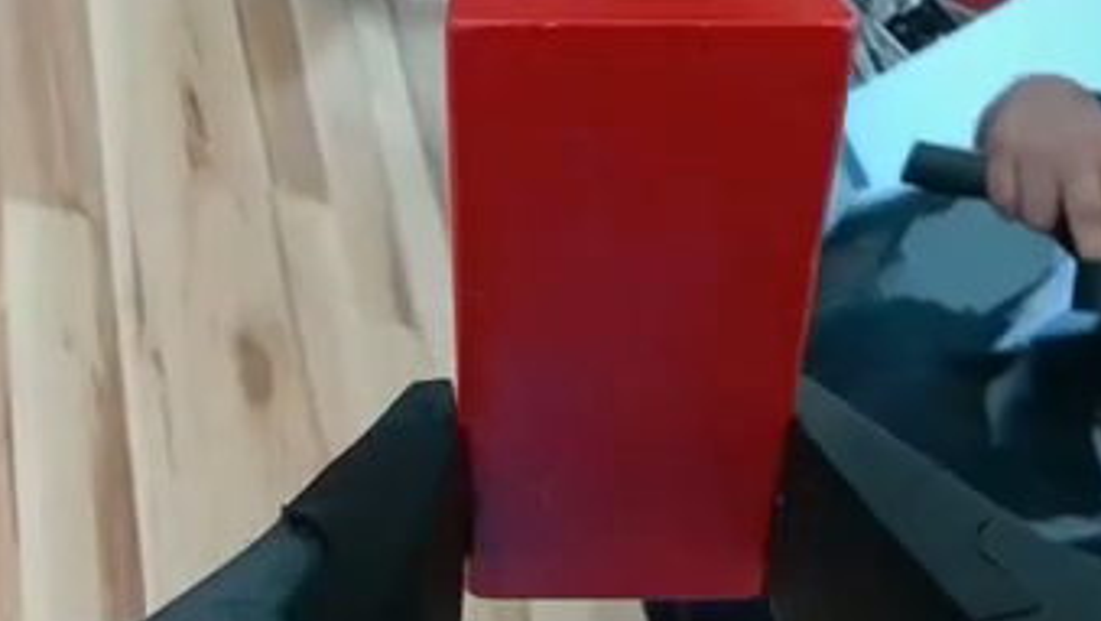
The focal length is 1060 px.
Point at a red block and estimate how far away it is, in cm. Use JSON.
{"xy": [644, 79], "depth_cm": 7.8}
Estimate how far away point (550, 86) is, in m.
0.079
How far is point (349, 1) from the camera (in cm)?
66.0
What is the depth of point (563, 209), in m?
0.083
